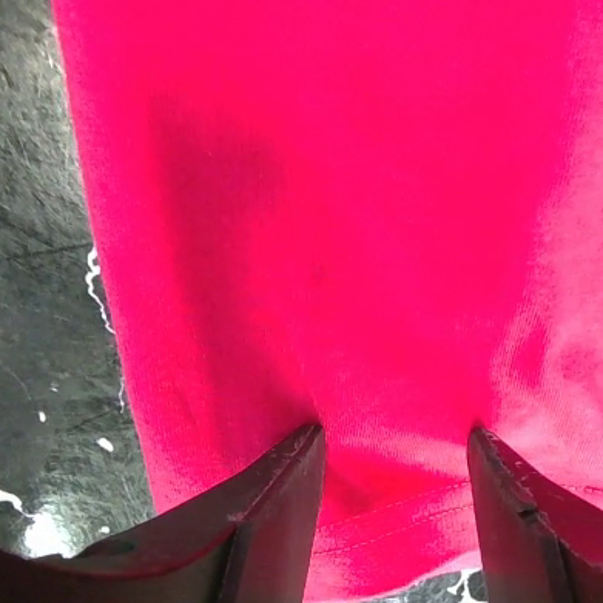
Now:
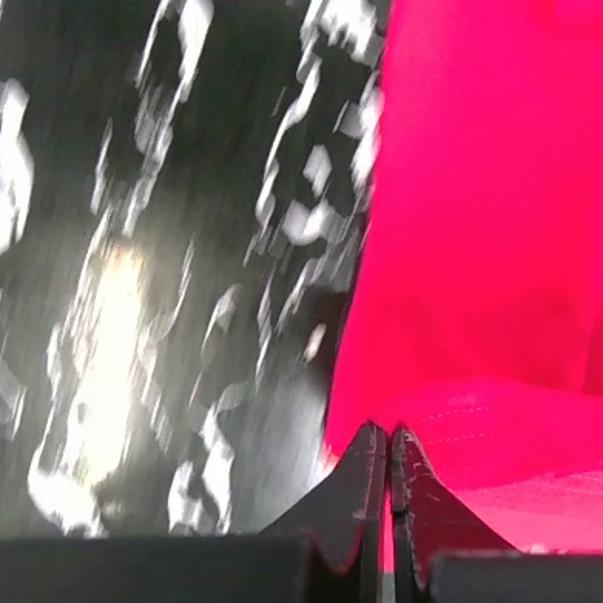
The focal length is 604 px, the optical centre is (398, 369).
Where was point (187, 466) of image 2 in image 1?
out of view
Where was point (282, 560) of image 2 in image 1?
on the gripper
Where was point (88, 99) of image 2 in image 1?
out of view
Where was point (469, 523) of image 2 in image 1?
on the gripper
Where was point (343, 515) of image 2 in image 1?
on the gripper
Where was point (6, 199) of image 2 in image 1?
out of view
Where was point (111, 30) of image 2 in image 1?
out of view
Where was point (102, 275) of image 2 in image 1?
out of view
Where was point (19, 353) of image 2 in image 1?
out of view
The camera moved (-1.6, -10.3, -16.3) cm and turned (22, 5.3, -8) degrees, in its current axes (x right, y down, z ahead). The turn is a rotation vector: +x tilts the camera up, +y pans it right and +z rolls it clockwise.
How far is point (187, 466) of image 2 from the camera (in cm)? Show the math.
Same point in image 1: out of view, so can't triangulate
Depth ≈ 25.2 cm
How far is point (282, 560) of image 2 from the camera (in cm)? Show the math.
Same point in image 1: it moves with the camera, so can't triangulate
Depth ≈ 3.4 cm
